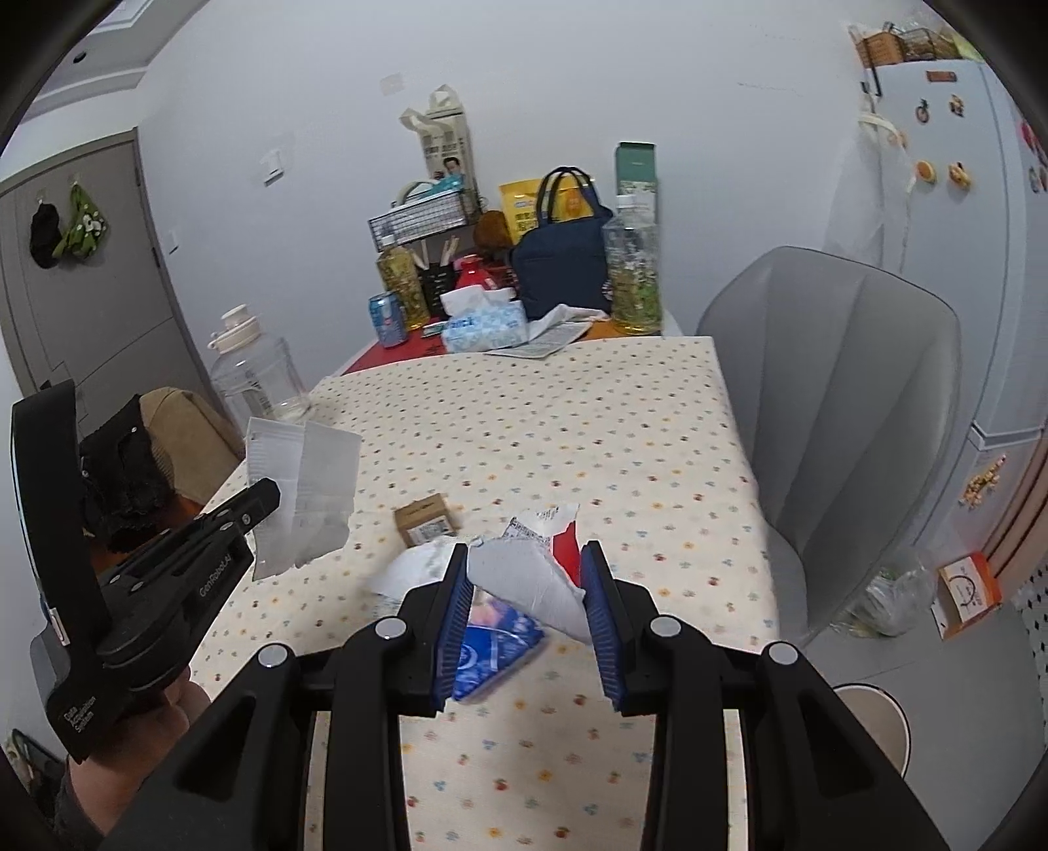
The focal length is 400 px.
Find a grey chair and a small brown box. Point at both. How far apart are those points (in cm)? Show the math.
Grey chair: pixel (845, 419), depth ≈ 44.1 cm
Small brown box: pixel (424, 519), depth ≈ 32.3 cm
Gap in the image plane ≈ 55.5 cm
Depth gap = 44.1 - 32.3 = 11.8 cm
Straight-line distance = √(gap in the image plane² + depth gap²) = √(55.5² + 11.8²) = 56.7 cm
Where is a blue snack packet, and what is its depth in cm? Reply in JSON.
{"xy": [495, 649], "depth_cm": 22.8}
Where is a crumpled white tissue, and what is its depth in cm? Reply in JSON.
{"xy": [413, 573], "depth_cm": 29.3}
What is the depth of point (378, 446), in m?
0.49
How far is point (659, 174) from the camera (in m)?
0.78
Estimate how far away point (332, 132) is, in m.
0.79
